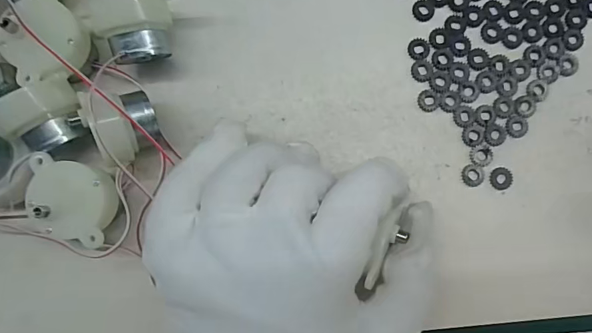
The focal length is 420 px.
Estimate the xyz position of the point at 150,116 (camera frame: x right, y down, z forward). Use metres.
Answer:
(-0.061, -0.021, 0.186)

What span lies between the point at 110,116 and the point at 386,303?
0.432 feet

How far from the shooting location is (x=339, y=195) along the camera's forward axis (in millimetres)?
160

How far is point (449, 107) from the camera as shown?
7.78 inches

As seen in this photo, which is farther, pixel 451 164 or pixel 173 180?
pixel 451 164

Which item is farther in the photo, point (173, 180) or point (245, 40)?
point (245, 40)

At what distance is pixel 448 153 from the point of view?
0.644 feet

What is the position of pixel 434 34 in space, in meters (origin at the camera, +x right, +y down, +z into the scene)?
(0.068, -0.064, 0.201)

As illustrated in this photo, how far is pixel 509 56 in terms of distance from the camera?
19.7 centimetres

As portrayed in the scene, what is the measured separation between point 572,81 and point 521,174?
0.174 ft

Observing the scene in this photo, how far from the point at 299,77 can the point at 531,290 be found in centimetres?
15.2

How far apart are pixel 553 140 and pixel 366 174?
0.101 meters

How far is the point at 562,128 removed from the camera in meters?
0.192

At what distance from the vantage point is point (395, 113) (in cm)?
20.0

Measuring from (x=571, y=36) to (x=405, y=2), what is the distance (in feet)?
0.271

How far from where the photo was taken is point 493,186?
0.192 m

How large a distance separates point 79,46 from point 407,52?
146 millimetres

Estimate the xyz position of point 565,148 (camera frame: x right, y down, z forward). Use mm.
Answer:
(130, -9, 191)

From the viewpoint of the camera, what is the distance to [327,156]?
20.1cm

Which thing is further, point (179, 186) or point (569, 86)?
point (569, 86)

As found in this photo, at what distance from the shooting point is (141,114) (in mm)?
183
